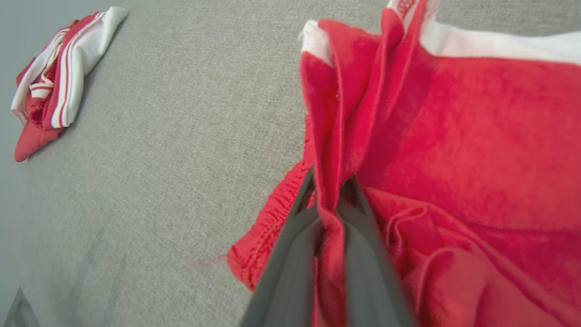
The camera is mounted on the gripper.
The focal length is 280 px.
[request] What's the z-distance of the surface at <6, 82> from the camera?
A: 140.4 cm
B: 81.6 cm
[reply] B
[request] Quick one: the surface at <165, 93> nearer the lens than the surface at <215, 128>?
A: No
B: Yes
[reply] A
[request] Along the viewing direction, how far away is the surface at <17, 290>?
A: 234.9 cm
B: 36.4 cm
C: 67.8 cm
D: 126.2 cm
[reply] B
